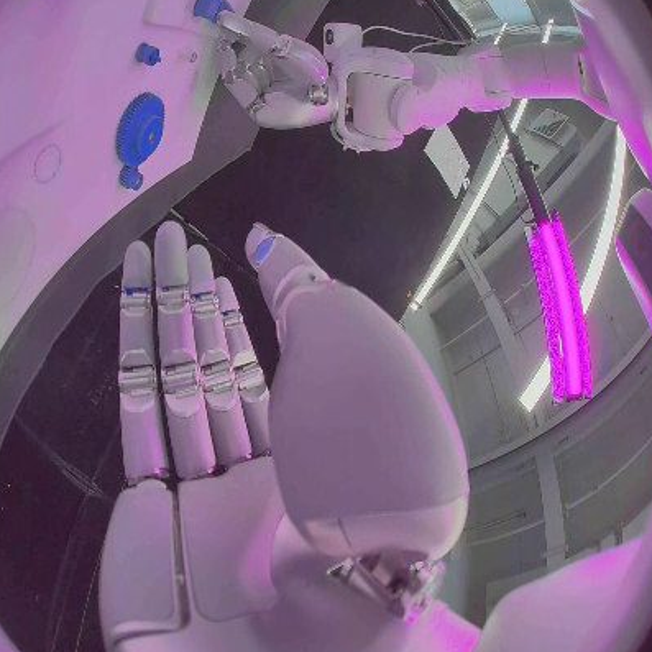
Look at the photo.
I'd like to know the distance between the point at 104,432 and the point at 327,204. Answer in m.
1.015

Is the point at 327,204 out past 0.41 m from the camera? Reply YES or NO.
YES

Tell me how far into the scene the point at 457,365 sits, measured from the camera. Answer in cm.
268.5

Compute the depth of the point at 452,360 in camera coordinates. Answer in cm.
277.8

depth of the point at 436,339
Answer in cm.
289.9

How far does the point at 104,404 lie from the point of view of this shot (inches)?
16.1

